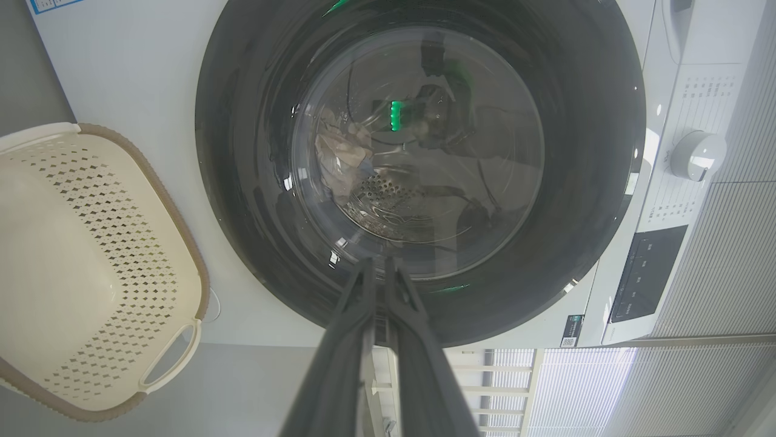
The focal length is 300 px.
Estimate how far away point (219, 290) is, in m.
0.47
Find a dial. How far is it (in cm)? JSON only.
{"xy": [697, 155], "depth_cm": 32.2}
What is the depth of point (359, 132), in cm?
38.3
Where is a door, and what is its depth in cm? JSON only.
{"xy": [243, 182], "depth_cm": 35.1}
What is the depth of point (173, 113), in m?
0.36
